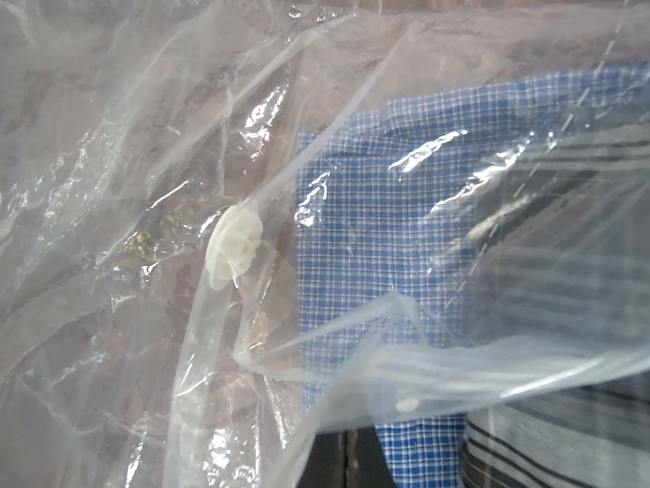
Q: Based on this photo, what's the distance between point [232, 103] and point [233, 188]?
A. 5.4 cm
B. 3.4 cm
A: A. 5.4 cm
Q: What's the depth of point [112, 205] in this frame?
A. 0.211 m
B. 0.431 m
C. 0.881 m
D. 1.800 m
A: A. 0.211 m
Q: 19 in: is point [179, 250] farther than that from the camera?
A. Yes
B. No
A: B. No
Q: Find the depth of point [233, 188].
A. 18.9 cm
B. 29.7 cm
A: A. 18.9 cm
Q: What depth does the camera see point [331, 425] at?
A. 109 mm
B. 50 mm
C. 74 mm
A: C. 74 mm
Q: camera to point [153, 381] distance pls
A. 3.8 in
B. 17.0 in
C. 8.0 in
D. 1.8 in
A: C. 8.0 in
